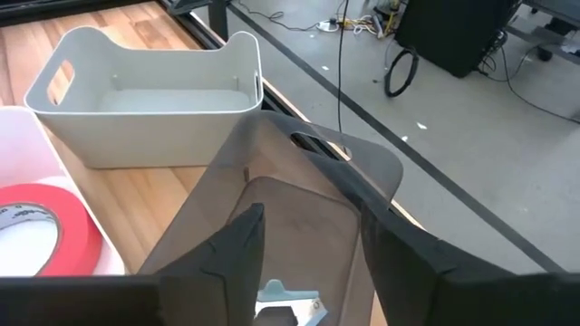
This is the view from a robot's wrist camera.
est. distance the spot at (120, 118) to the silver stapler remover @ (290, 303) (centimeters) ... 20.3
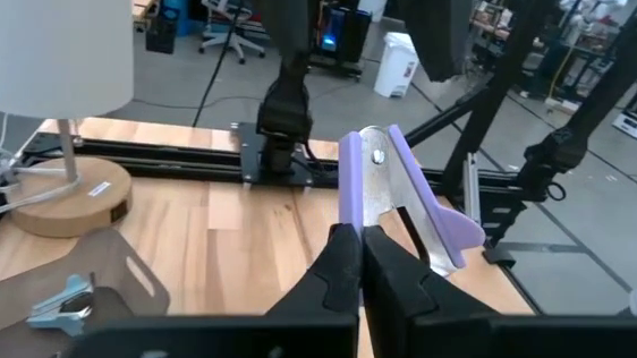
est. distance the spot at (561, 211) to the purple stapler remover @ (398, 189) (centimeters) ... 313.6
